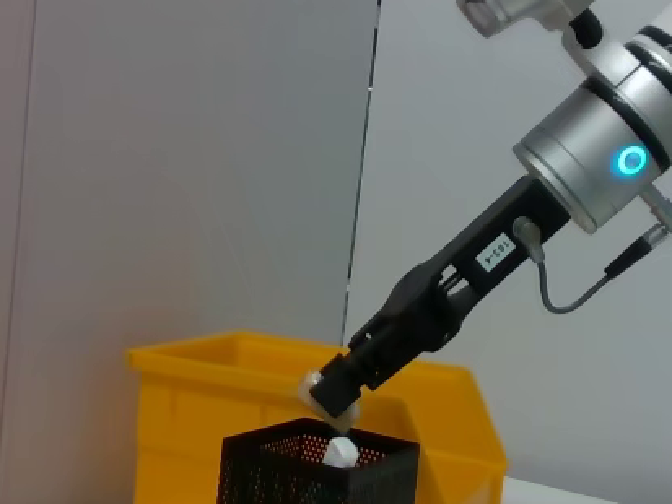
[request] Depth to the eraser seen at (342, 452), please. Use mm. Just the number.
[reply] 431
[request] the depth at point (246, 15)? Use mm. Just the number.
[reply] 751
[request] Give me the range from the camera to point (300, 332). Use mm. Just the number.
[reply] 870
